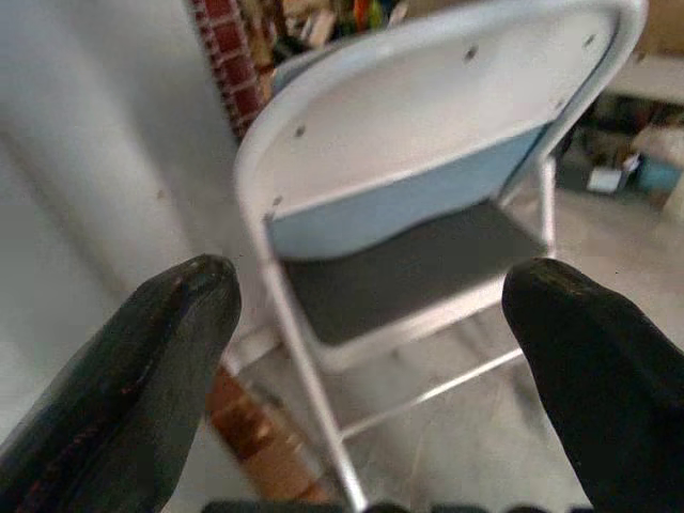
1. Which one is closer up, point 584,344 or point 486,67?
point 584,344
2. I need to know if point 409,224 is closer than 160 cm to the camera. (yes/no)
Yes.
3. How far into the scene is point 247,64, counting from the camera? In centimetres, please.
71.6
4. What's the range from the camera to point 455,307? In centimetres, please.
65.1
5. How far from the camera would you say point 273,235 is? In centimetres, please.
53.4
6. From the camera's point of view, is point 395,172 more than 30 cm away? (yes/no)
Yes.
